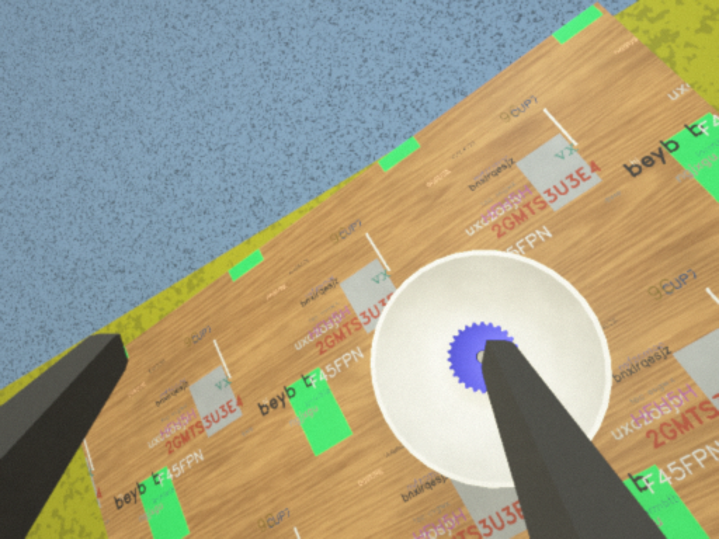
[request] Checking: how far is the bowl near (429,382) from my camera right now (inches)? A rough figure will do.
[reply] 13 inches
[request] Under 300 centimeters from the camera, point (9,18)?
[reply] yes
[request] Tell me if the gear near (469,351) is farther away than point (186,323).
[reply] no
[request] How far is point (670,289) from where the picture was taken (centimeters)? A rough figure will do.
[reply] 30 centimeters
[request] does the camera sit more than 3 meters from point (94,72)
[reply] no
